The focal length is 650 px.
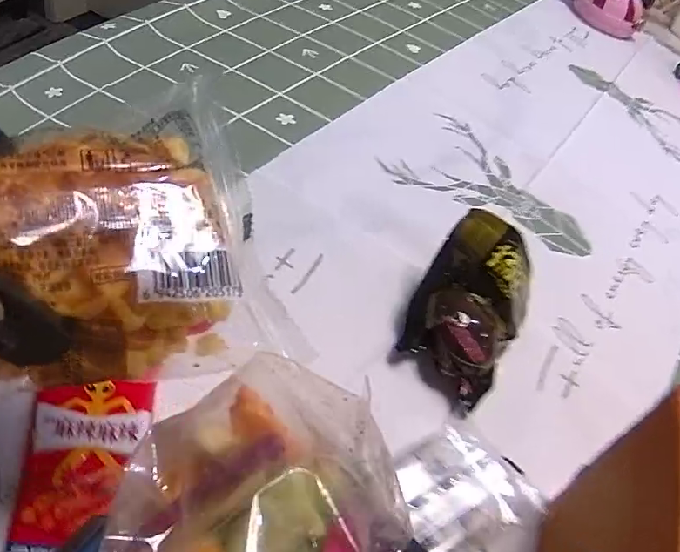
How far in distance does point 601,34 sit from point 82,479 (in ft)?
2.49

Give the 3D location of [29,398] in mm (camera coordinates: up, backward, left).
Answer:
(-55, -278, 145)

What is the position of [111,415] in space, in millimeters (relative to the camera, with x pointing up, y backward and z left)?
(-60, -269, 100)

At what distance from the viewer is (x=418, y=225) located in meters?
0.41

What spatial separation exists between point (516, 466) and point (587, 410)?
0.07m

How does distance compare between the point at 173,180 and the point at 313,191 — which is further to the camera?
the point at 313,191

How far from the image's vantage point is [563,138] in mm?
528

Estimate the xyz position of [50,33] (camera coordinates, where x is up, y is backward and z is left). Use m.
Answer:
(0.807, -1.840, 0.883)

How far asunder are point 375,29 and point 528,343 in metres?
0.36

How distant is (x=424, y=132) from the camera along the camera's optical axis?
483 mm

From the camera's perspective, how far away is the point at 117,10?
72.83 inches

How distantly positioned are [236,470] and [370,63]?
1.546 ft

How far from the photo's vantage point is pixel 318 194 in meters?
0.41

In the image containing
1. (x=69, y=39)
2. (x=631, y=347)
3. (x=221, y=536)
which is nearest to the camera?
(x=221, y=536)

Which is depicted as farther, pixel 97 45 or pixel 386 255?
pixel 97 45

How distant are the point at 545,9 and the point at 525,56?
0.556ft

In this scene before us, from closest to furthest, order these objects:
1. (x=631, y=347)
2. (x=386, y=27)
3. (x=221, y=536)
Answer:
(x=221, y=536), (x=631, y=347), (x=386, y=27)

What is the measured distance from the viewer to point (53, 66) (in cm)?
45.8

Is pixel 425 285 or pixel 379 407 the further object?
pixel 425 285

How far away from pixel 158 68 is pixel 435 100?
0.723 feet

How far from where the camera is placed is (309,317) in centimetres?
34.5

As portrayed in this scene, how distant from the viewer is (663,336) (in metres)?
0.40

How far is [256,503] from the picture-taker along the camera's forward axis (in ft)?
0.40
